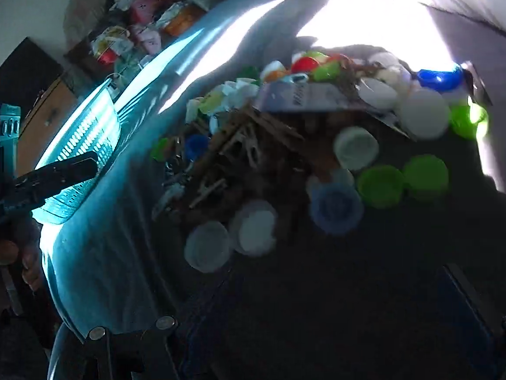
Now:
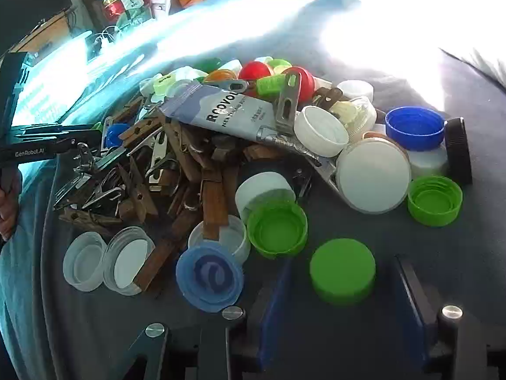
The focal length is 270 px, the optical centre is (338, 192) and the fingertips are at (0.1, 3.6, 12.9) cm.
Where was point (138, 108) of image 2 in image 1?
[201, 123]
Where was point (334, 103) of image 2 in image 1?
[376, 73]
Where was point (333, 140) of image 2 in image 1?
[390, 97]
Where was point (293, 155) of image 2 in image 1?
[362, 114]
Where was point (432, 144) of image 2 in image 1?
[456, 84]
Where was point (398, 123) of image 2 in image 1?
[429, 75]
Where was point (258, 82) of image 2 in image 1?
[315, 72]
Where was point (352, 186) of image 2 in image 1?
[414, 123]
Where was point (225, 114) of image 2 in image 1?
[305, 98]
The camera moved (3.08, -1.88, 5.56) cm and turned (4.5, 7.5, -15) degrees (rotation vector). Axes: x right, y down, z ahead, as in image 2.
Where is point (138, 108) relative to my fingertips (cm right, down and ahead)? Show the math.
Match in image 1: (201, 123)
Lens distortion: too large to triangulate
Estimated depth: about 21.7 cm
Right of the camera: about -21.2 cm
Down from the camera: about -8.8 cm
From the fingertips = (right, down, depth) - fingertips = (-21.2, -8.8, 21.7) - (0.1, 3.6, 12.9) = (-21.3, -12.4, 8.8) cm
If I closed now, would that point be between the fingertips? no
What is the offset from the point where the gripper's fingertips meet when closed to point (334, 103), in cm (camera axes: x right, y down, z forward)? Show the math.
Match in image 1: (376, 73)
Lens distortion: too large to triangulate
Estimated depth: about 17.4 cm
Right of the camera: about -0.3 cm
Down from the camera: about -5.9 cm
From the fingertips = (right, down, depth) - fingertips = (-0.3, -5.9, 17.4) - (0.1, 3.6, 12.9) = (-0.4, -9.5, 4.5) cm
If I closed now, would that point be between the fingertips? no
